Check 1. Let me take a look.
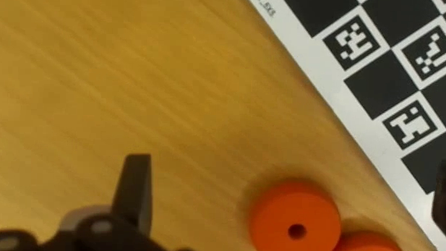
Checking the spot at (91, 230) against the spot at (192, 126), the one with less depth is the spot at (91, 230).
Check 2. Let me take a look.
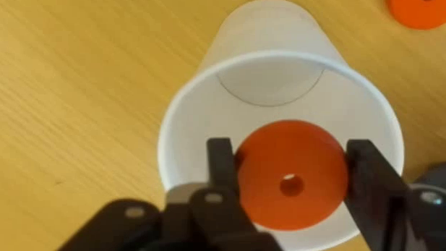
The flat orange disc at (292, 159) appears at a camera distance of 167 millimetres.
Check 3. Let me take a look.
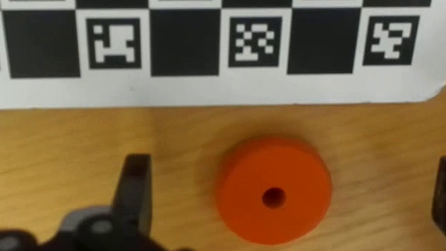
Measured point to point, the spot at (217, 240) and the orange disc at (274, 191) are 28 millimetres apart.
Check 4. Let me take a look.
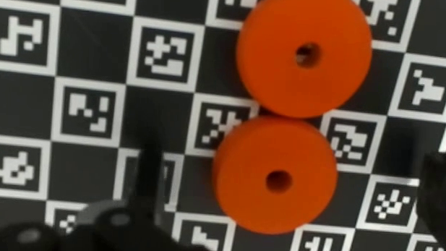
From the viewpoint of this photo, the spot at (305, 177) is 157 millimetres away.
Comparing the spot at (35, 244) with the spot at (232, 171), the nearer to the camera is the spot at (35, 244).
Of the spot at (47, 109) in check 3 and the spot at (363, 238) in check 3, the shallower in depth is the spot at (47, 109) in check 3.
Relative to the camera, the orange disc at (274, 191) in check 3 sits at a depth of 174 millimetres.
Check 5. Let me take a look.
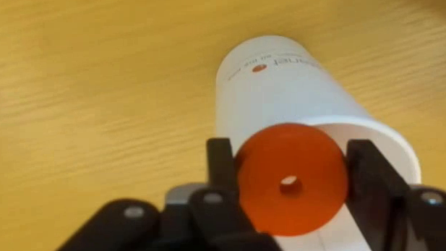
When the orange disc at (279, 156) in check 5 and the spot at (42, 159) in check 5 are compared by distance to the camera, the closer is the orange disc at (279, 156) in check 5.
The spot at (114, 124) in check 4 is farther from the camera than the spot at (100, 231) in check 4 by 42 millimetres.
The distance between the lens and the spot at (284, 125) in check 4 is 151 millimetres.
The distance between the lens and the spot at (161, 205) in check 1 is 222 millimetres.
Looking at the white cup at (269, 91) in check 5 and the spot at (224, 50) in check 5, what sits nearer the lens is the white cup at (269, 91) in check 5.
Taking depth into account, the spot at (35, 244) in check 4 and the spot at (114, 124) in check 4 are 55 millimetres apart.
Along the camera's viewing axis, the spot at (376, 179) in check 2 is 144 millimetres out.
